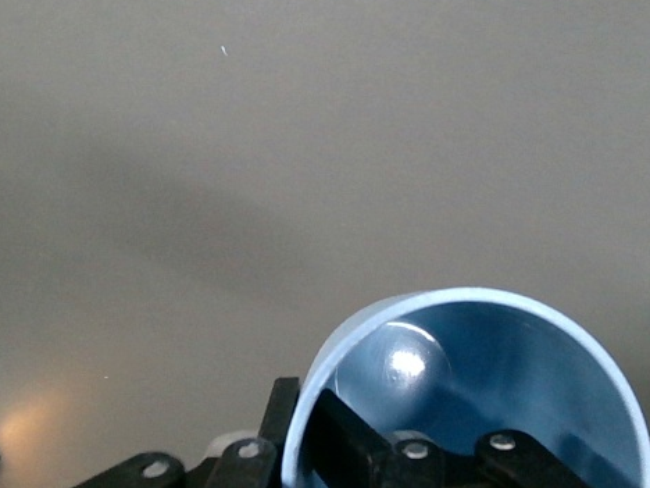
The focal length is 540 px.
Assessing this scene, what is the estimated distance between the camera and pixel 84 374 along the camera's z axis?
571 mm

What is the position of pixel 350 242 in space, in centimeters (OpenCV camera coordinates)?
(2.2, -0.1, 45.6)

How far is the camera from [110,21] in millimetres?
466

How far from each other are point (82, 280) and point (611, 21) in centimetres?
51.2

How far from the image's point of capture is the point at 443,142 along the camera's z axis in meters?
0.41

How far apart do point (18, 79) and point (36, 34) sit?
0.05 m

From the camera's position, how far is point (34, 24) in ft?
1.60

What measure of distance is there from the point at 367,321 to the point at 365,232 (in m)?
0.30

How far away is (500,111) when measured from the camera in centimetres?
39.7

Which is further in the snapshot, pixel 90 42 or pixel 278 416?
pixel 90 42

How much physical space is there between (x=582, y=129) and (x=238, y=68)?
10.83 inches

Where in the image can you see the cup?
[481, 377]

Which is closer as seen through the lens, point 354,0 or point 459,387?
point 459,387

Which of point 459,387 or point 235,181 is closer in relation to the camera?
point 459,387

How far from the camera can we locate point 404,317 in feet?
0.70

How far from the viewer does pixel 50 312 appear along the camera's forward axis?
0.56 m

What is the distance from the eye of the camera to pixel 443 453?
0.11 metres

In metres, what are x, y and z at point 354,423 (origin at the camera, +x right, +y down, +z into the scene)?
(0.007, 0.044, 0.133)
